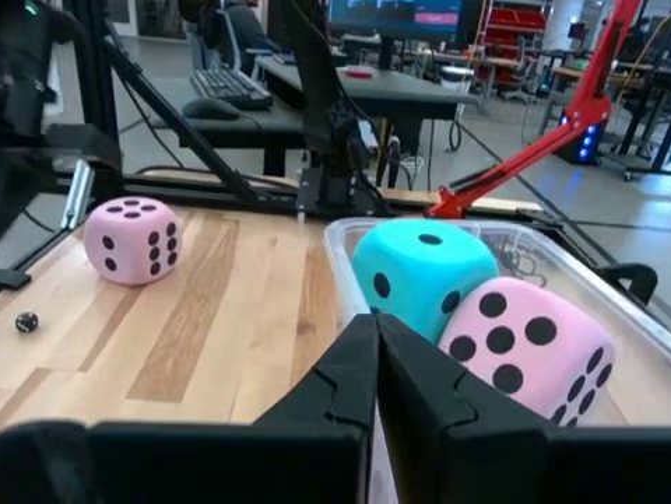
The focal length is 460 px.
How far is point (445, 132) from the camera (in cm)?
436.3
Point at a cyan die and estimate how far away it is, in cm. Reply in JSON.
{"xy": [422, 263], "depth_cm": 29.2}
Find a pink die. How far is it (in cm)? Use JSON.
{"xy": [531, 345], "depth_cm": 25.5}
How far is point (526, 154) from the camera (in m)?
0.600
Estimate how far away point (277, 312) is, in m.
0.502
